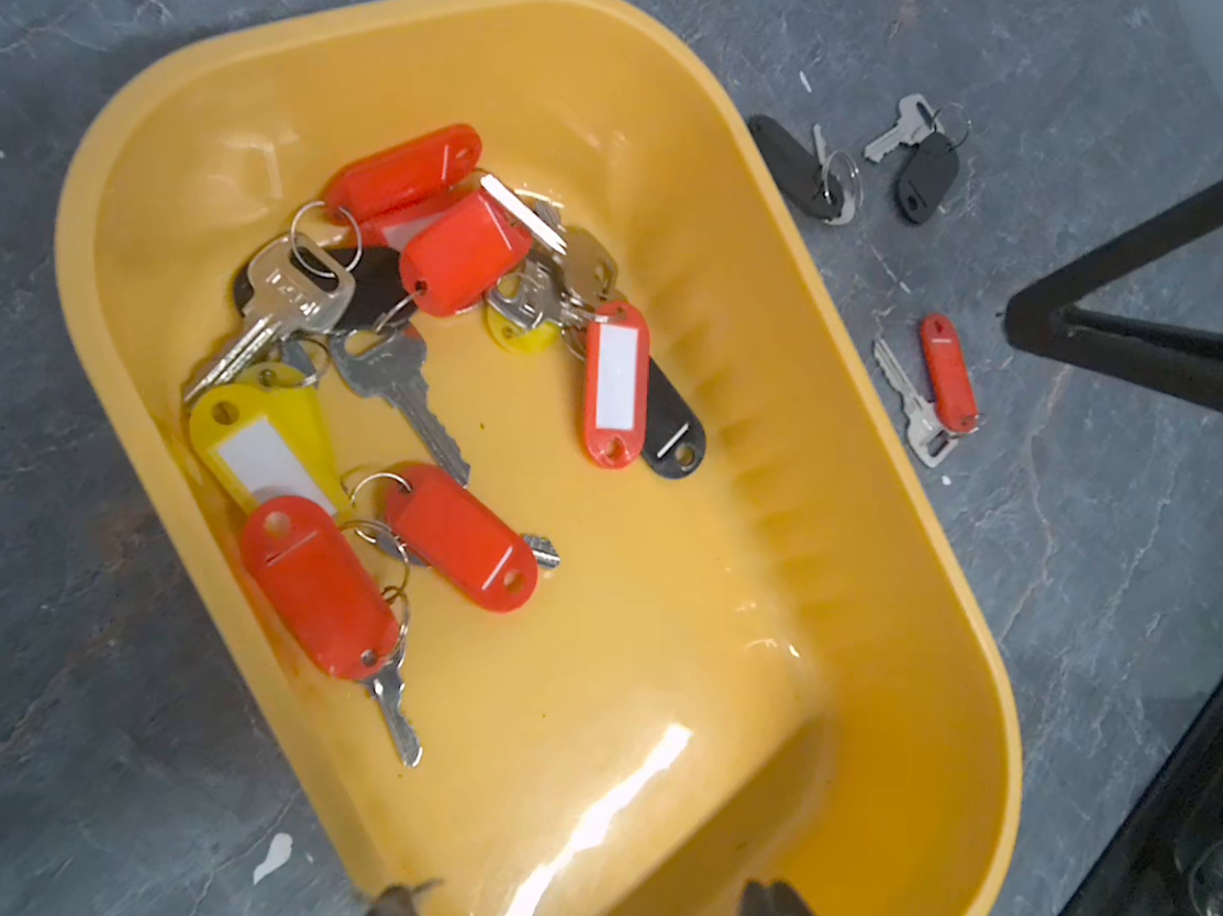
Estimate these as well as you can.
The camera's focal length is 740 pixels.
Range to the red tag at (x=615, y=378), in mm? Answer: approx. 229 millimetres
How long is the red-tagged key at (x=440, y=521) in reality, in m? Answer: approx. 0.050 metres
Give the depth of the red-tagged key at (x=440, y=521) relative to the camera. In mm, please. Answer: approx. 202 millimetres
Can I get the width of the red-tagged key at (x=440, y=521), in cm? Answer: approx. 2.1 centimetres
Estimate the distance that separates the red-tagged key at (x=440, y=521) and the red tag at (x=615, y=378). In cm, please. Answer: approx. 6.9 centimetres
